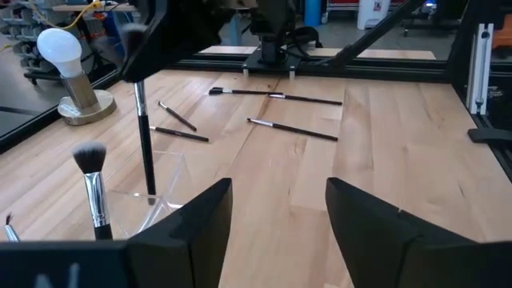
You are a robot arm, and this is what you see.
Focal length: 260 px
**how far do the fingers have to go forward to get to the black brush handle seen at x=278, y=126
[a] 30.7 cm
[b] 60.6 cm**
a

**Determine whether the silver ferrule seen at x=94, y=186 is positioned to the right of the gripper in the frame.
[a] Yes
[b] No**
b

**How far in front of the end effector tip, along its axis, is the silver ferrule seen at x=94, y=186?
[a] 9.5 cm
[b] 5.5 cm
[c] 3.2 cm
[d] 16.3 cm**
a

